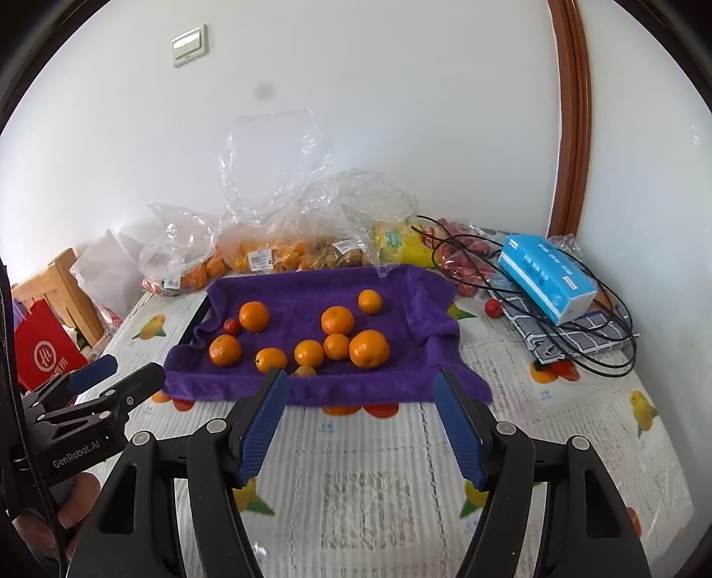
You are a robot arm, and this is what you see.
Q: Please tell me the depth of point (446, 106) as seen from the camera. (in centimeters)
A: The depth is 41.2 cm.
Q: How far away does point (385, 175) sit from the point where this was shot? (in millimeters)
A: 505 mm or so.
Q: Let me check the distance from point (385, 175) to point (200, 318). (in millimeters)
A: Just about 427 mm.
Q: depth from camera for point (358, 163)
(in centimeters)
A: I'd say 49.2 cm.
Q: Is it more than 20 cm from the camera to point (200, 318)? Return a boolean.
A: True
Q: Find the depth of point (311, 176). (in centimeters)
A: Maybe 34.6 cm.
